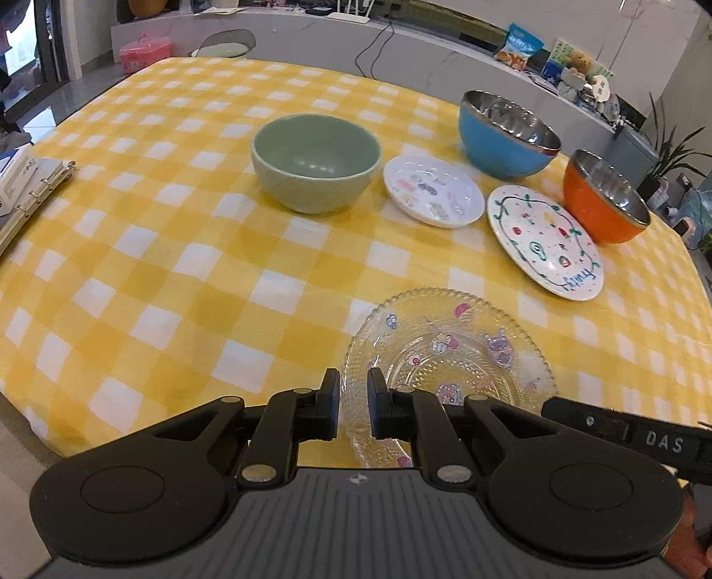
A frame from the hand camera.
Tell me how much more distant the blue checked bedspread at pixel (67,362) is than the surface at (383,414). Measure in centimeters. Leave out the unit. No blue checked bedspread in view
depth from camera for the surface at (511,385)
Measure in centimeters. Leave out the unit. 17.3
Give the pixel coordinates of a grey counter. (400,40)
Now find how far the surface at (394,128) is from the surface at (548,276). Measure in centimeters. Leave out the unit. 23.2
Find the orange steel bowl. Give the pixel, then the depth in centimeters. (602,200), 25.4 cm
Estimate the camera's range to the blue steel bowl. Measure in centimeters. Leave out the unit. 26.4
